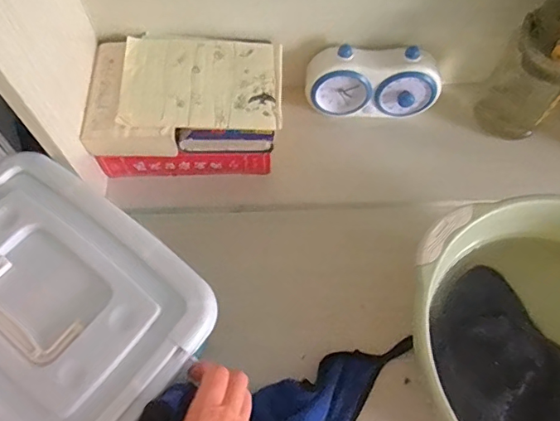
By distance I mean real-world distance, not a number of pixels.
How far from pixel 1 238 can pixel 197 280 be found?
7.48 inches

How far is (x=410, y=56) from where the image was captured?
60.9 centimetres

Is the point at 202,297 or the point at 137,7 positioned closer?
the point at 202,297

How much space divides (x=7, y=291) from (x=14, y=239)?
0.048 m

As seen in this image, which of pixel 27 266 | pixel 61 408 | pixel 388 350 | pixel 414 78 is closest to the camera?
pixel 61 408

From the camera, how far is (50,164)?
0.486 meters

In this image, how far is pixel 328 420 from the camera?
529 mm

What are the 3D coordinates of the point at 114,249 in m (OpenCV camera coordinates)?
(-0.152, 0.036, 0.450)

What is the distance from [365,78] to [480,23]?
0.495 feet

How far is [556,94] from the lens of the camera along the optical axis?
59.0 cm

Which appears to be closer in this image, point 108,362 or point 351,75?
point 108,362

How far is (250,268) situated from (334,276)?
105mm

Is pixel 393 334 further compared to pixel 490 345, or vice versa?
pixel 393 334

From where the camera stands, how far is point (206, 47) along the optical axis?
61.0 centimetres

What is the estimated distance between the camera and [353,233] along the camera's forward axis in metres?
0.624

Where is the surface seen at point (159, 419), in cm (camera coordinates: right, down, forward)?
(-10.1, 17.6, 41.0)

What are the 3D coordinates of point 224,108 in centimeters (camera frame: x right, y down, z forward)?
(-6.5, -11.9, 57.3)

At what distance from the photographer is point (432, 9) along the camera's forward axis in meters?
0.593

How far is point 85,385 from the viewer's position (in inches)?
15.76

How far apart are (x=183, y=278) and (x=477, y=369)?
1.037ft

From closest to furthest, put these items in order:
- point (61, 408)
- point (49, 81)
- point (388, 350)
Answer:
point (61, 408), point (49, 81), point (388, 350)

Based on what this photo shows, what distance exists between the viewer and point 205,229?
63.3cm

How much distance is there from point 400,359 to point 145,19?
512 millimetres
